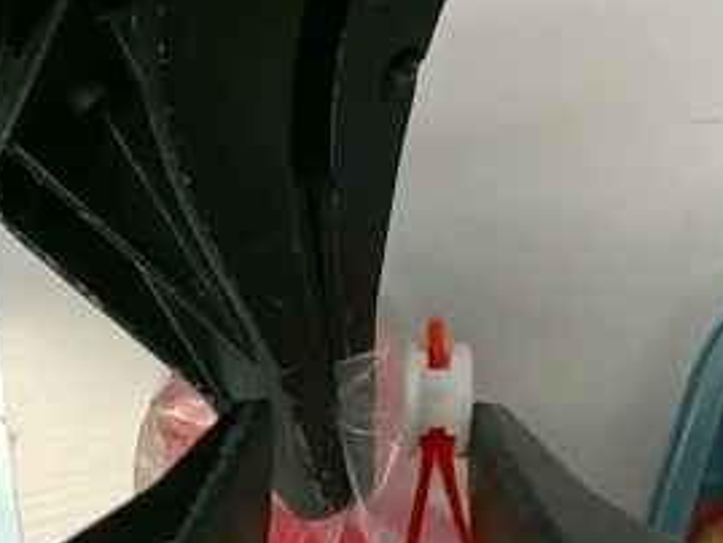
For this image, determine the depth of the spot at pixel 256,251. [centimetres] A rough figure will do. about 14 centimetres
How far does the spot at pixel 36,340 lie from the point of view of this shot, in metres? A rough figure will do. about 0.43 metres
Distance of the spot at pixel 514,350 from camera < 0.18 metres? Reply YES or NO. NO
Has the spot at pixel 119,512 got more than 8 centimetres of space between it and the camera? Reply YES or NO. YES
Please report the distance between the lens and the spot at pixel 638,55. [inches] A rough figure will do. about 18 inches
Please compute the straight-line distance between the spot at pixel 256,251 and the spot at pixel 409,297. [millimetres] about 302 millimetres
